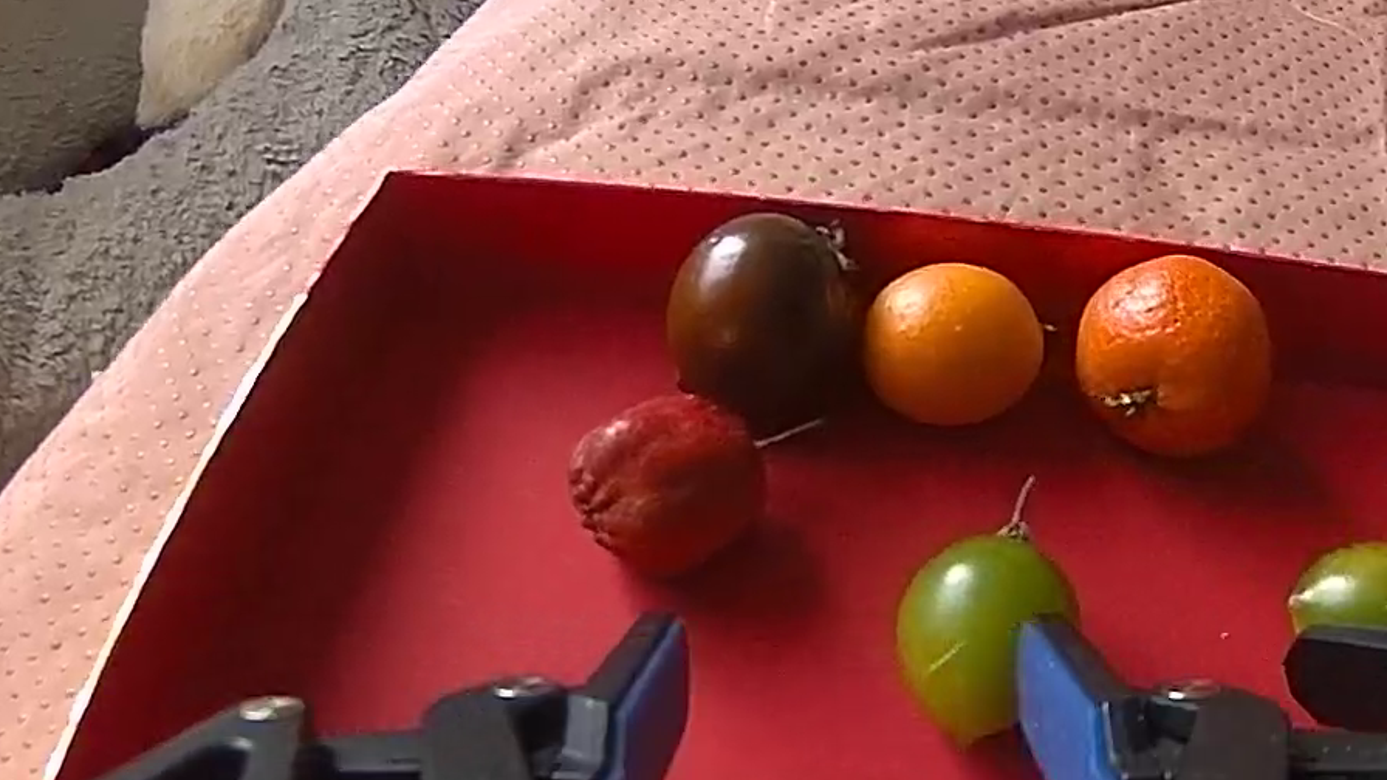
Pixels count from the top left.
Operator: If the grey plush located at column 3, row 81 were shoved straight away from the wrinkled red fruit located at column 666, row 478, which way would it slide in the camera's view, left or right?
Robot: left
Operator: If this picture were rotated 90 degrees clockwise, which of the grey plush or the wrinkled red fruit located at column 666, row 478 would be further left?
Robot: the wrinkled red fruit
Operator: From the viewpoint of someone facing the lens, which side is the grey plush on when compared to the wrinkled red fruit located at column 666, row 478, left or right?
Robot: right
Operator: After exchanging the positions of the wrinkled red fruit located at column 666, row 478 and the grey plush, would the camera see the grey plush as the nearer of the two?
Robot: yes
